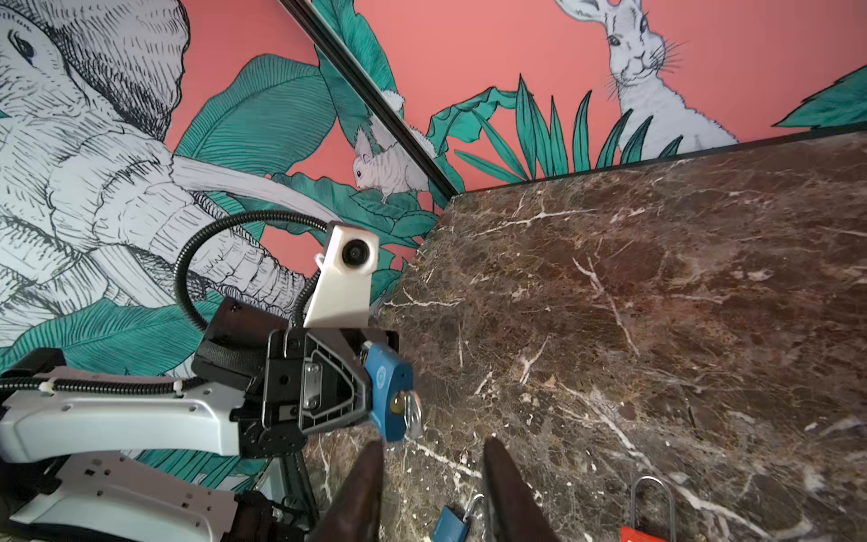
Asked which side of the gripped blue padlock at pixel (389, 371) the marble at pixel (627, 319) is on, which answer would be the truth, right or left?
right

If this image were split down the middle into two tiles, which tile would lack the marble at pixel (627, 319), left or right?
left

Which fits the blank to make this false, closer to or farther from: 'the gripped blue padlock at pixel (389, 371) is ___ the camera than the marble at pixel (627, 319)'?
farther from

